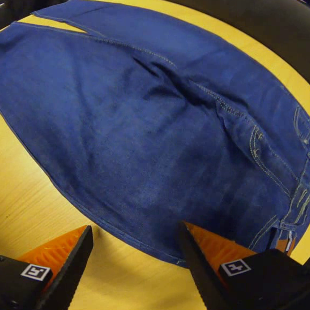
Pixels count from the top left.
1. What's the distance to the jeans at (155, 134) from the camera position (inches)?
7
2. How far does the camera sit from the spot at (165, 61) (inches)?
8
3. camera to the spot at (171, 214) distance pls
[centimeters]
15
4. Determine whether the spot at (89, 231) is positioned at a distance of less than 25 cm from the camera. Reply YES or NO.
YES.
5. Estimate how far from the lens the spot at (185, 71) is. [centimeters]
21
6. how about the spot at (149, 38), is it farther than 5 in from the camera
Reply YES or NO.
YES.
